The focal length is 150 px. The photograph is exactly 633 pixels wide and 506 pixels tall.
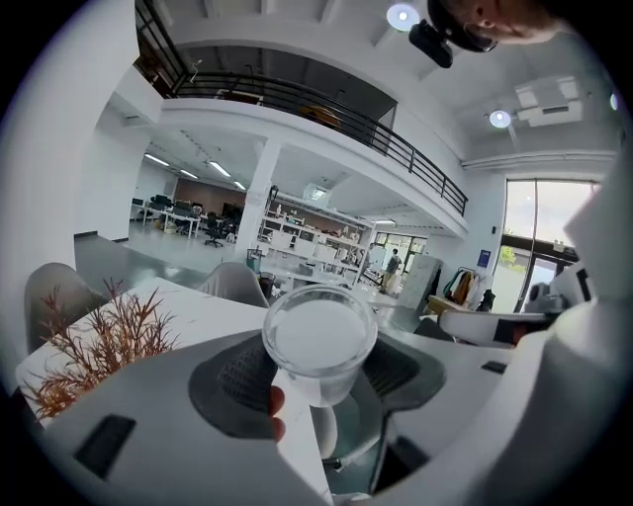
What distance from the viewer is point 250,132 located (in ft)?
5.854

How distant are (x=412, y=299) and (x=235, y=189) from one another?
26.084ft

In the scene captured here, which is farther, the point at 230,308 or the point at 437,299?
the point at 437,299

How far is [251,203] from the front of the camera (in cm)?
201.2

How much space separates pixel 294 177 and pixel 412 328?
184.97 inches

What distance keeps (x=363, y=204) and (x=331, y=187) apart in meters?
1.306

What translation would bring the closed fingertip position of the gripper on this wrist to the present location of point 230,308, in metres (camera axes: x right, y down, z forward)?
(-0.350, 0.172, 0.424)

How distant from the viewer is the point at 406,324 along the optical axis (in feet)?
8.569

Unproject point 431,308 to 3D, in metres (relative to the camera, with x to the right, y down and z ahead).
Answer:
(2.610, 1.269, 2.782)

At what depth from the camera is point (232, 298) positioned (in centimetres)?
86.3

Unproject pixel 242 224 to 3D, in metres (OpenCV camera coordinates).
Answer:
(-1.074, -0.413, 2.041)

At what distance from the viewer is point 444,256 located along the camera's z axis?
147.37 inches

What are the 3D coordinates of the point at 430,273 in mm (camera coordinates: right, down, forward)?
(3320, 591, 3712)

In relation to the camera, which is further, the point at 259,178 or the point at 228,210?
the point at 228,210

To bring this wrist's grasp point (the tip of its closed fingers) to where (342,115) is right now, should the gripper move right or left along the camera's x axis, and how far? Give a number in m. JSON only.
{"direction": "right", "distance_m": 0.490}

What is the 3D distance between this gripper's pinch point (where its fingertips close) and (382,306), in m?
3.777

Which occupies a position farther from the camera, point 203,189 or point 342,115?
point 203,189

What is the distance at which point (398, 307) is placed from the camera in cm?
356.8

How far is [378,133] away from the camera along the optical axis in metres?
2.358

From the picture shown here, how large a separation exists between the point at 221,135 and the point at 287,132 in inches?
62.73

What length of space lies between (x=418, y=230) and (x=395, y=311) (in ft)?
10.728

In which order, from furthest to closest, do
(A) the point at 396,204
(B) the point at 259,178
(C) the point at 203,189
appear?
(C) the point at 203,189 > (A) the point at 396,204 > (B) the point at 259,178

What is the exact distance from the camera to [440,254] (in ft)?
12.764

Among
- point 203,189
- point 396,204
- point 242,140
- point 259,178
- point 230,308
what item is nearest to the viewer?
point 230,308

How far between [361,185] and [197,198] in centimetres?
684.0

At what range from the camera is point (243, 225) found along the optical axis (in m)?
2.046

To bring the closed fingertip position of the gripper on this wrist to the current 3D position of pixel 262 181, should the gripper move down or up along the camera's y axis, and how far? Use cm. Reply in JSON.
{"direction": "up", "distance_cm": 109.9}
